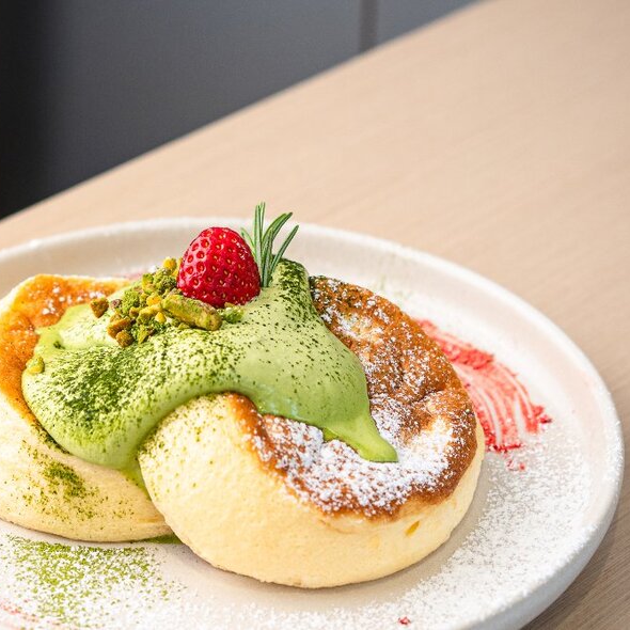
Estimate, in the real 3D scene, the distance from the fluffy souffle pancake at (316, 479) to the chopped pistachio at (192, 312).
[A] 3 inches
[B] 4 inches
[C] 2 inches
[A] 3 inches

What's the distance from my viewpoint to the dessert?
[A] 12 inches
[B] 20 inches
[B] 20 inches

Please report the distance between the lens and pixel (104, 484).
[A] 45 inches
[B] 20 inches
[B] 20 inches

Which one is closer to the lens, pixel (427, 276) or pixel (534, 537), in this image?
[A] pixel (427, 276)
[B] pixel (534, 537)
[B] pixel (534, 537)

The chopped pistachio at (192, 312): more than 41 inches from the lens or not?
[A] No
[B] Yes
[A] No

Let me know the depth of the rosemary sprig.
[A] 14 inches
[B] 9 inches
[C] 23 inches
[C] 23 inches

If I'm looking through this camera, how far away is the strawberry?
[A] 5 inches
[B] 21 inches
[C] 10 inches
[B] 21 inches

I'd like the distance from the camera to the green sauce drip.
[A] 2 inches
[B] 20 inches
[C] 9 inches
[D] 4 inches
[B] 20 inches

